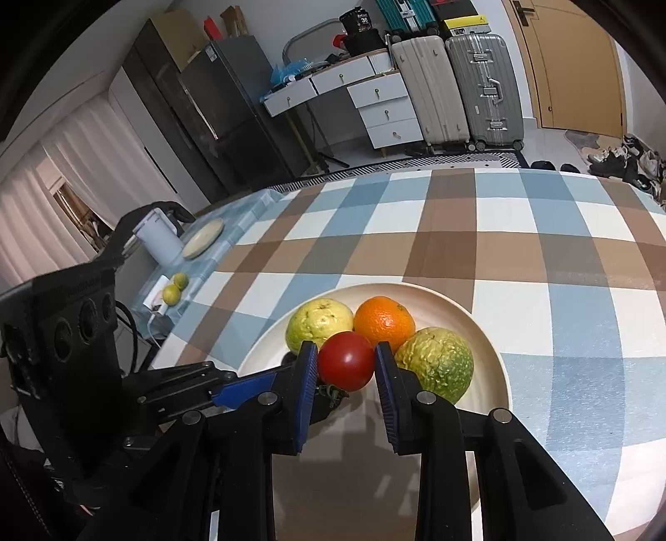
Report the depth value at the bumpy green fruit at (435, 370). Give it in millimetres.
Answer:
Approx. 123 millimetres.
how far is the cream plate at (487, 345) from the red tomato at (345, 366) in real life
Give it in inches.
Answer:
Approx. 3.5 inches.
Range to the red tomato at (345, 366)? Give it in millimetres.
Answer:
Approx. 118 millimetres.
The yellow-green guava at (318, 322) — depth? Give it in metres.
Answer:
Approx. 0.175 metres.
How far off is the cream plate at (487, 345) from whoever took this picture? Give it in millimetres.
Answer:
Approx. 137 millimetres.
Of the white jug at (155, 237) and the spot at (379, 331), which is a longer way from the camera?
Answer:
The white jug at (155, 237).
